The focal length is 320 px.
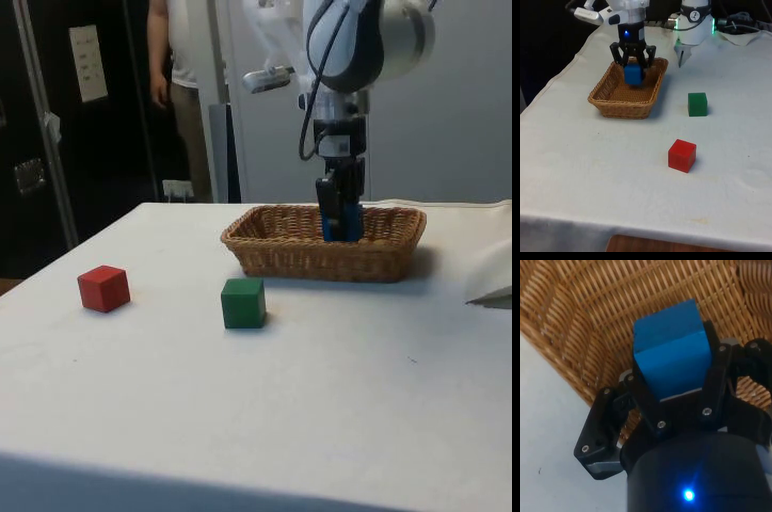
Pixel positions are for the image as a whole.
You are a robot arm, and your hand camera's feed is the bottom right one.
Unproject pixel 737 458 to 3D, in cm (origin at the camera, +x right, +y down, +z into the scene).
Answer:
(3.1, 2.5, 11.0)

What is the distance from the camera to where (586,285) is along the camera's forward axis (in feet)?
0.878

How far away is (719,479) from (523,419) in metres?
0.328

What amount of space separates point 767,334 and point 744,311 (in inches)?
1.27

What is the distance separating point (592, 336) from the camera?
28.9 centimetres

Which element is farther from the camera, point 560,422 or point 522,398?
point 560,422

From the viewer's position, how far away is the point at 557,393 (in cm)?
35.8

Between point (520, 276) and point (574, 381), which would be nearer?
point (520, 276)

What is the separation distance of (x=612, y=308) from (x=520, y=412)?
181 millimetres

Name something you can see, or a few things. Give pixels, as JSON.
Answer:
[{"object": "cube", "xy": [672, 354]}]

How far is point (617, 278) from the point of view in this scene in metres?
0.265

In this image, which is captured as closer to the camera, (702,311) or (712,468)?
(712,468)

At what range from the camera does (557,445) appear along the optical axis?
0.417 metres

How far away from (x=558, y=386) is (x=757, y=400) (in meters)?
0.208

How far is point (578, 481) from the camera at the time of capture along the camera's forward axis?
0.472m

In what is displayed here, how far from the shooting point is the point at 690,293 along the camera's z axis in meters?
0.276

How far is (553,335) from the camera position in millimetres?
246

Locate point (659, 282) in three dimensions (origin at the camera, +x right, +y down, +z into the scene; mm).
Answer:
(11, -86, 269)
